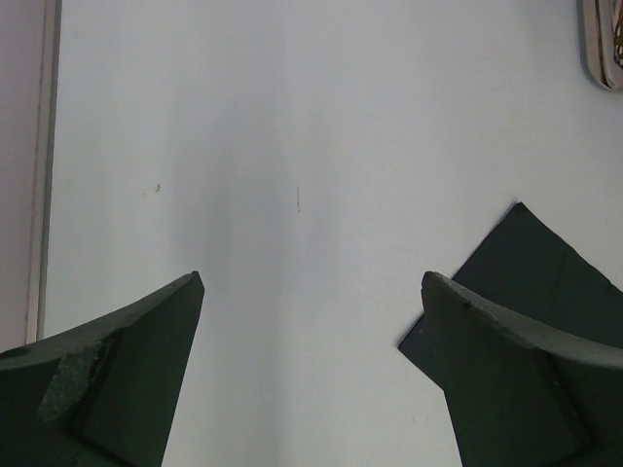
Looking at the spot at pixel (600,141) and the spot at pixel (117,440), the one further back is the spot at pixel (600,141).
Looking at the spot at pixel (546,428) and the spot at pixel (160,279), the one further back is the spot at pixel (160,279).
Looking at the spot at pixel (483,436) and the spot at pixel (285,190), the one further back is the spot at pixel (285,190).
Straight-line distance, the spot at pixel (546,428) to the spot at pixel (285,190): 328 mm.
